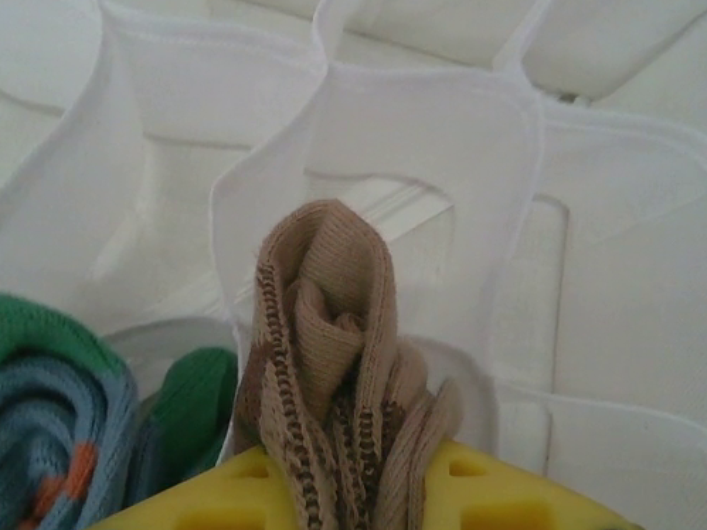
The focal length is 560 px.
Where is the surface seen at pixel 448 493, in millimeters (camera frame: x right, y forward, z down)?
(12, 73, 30)

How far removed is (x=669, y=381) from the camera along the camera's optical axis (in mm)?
156

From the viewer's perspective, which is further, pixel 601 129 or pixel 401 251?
pixel 401 251

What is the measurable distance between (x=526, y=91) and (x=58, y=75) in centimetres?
14.5

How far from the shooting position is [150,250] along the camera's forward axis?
201 mm

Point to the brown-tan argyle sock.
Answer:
(329, 313)

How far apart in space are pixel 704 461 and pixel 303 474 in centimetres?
11.8

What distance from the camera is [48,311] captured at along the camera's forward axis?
0.338 feet

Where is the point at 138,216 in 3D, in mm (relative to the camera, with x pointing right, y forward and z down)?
(-79, 202, -18)

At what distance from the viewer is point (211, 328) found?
0.19 meters

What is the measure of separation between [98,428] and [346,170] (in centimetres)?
13.3

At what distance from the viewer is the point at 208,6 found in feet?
0.76

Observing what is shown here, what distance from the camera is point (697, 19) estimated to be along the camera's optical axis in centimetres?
20.3

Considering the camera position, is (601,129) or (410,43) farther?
(410,43)

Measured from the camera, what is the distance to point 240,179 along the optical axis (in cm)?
15.1

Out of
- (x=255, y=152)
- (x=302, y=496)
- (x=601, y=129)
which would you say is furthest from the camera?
(x=601, y=129)

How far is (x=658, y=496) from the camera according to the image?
0.15 meters
